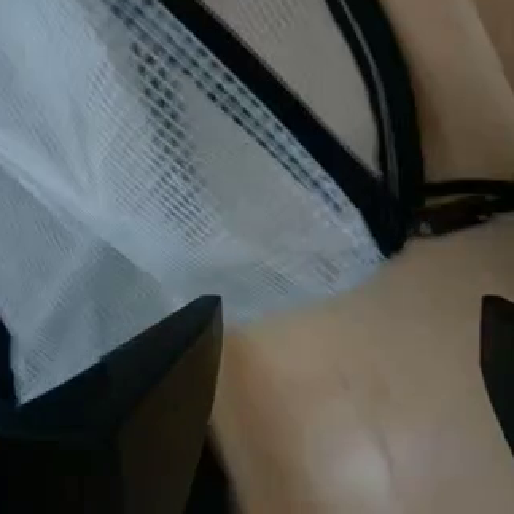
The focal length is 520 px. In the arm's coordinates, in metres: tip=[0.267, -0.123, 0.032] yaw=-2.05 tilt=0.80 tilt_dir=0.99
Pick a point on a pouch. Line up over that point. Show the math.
Pouch: pixel (161, 148)
Going straight down, the gripper lands at: (436, 276)
Gap right in the picture ~ -0.042 m
Gap up in the picture ~ 0.035 m
Picture right, in the arm's axes = (cos(yaw), sin(yaw)) = (cos(-2.05), sin(-2.05)) = (-0.461, -0.887)
Picture up, in the arm's axes = (-sin(yaw), cos(yaw)) = (0.887, -0.461)
Move = gap right * picture right + gap up * picture up = -0.042 * (-0.461, -0.887) + 0.035 * (0.887, -0.461) = (0.050, 0.021) m
Goal = tip + move = (0.267, -0.123) + (0.050, 0.021) = (0.317, -0.102) m
Length of the move = sqrt(0.050**2 + 0.021**2) = 0.054 m
Lined up before the move (within 0.02 m)? 0.054 >= 0.02, so no
